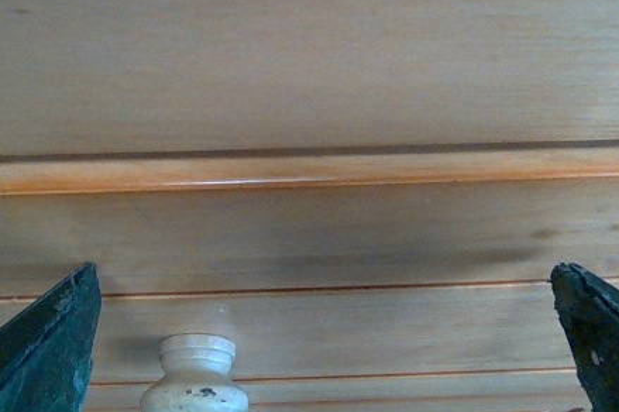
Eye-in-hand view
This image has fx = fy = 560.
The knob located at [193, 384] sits 4.3 cm from the gripper's fingertips.
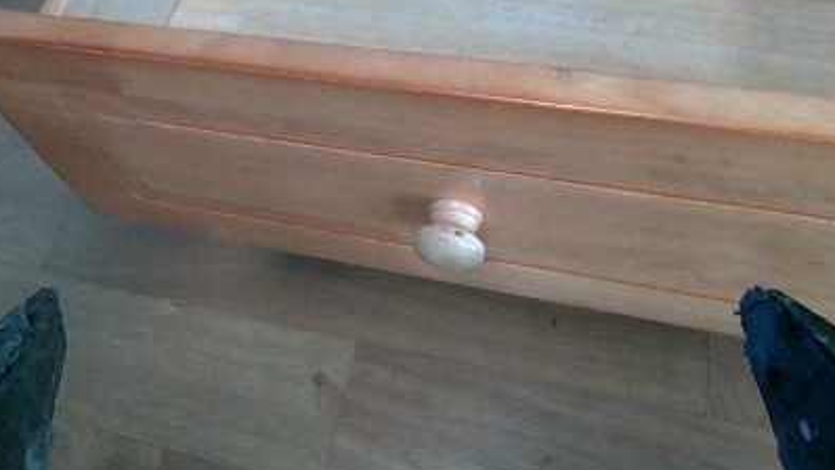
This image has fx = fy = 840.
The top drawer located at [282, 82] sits 15.7 cm from the gripper's fingertips.
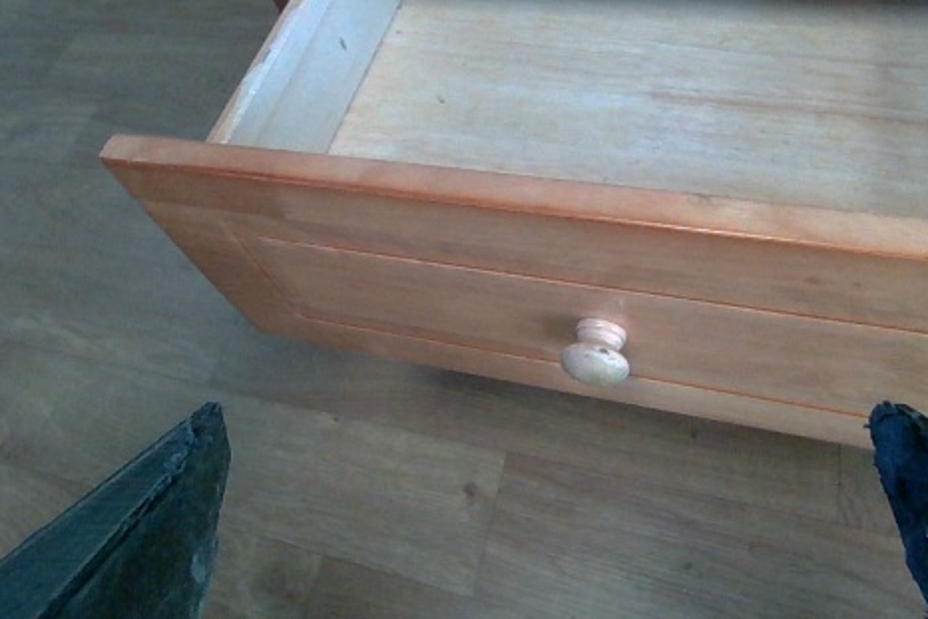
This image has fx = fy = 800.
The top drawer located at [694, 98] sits 31.9 cm from the gripper's fingertips.
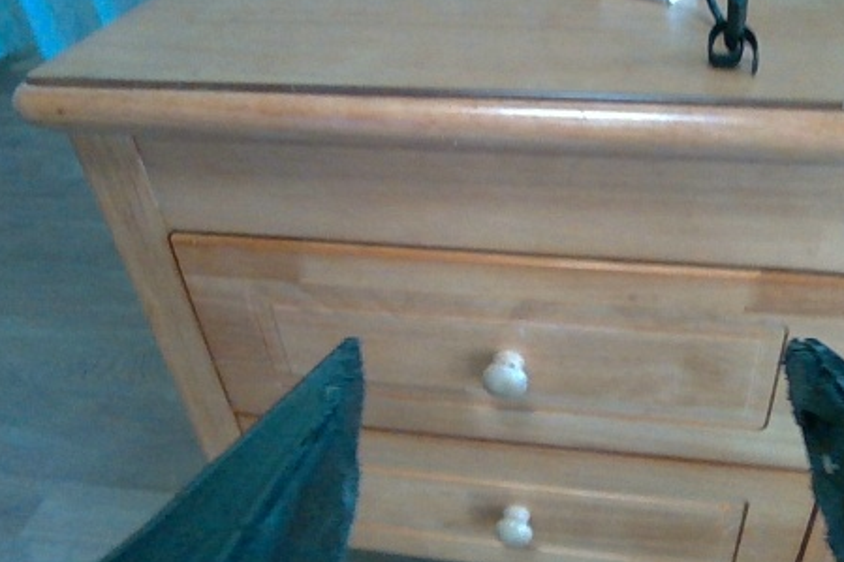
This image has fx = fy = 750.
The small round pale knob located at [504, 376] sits 31.1 cm from the gripper's fingertips.
